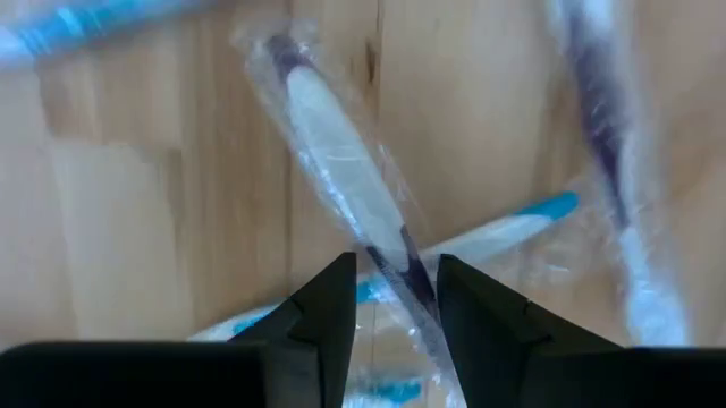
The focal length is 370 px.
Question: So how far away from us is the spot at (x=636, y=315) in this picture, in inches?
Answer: About 4.9 inches.

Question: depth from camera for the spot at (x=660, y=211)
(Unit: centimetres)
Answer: About 11.6 centimetres.

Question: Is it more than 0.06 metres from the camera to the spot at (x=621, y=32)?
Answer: Yep.

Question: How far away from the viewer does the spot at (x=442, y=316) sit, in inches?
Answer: About 3.8 inches.

